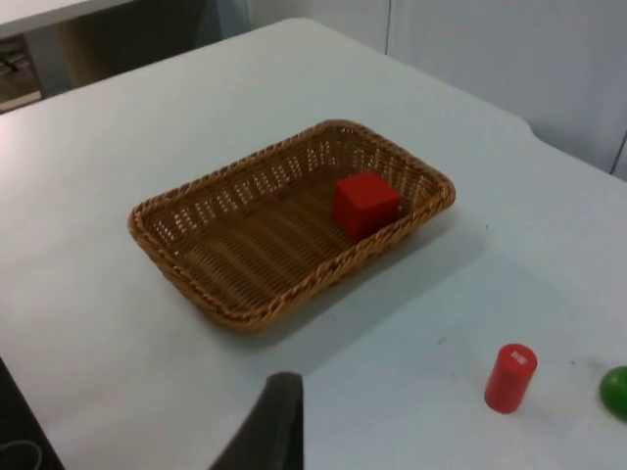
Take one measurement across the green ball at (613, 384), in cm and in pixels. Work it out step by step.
Real size ≈ 3.5 cm
Opposite edges: (613, 369), (613, 413)
Apparent size = 413 - 369 = 44 px
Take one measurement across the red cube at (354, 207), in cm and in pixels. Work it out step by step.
Real size ≈ 7.0 cm
Opposite edges: (334, 220), (390, 186)
Apparent size = √((390 - 334)² + (220 - 186)²) = 66 px
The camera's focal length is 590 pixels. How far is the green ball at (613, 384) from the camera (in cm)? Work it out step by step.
Distance = focal length × real size / apparent size = 590 × 3.5 / 44 = 46.9 cm
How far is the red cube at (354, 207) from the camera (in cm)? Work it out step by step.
Distance = focal length × real size / apparent size = 590 × 7.0 / 66 = 62.6 cm
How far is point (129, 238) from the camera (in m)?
0.642
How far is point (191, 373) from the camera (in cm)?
51.7
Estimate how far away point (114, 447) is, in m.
0.467
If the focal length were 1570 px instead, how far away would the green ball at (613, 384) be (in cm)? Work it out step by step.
Distance = focal length × real size / apparent size = 1570 × 3.5 / 44 = 124.9 cm
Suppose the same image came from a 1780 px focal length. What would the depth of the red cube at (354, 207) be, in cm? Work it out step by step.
Distance = focal length × real size / apparent size = 1780 × 7.0 / 66 = 188.8 cm
